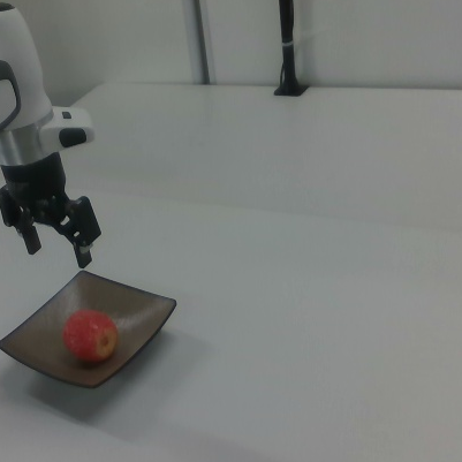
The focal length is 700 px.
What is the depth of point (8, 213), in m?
0.95
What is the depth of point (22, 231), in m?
0.95
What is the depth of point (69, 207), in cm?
86.9
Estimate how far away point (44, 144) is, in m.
0.83
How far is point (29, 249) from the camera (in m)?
0.97
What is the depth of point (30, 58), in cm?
78.7
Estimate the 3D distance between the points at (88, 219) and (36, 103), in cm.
16.1
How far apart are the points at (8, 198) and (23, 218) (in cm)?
3.7
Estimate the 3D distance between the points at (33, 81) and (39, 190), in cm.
13.7
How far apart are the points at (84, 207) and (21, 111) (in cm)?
14.8
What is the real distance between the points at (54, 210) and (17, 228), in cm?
9.3
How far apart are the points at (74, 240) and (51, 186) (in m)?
0.08
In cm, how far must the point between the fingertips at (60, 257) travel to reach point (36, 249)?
4.4
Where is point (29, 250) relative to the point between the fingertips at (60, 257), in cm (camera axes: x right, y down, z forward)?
-4.5, -0.9, 1.3
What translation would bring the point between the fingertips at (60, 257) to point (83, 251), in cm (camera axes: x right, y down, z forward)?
3.6, -0.9, -4.9
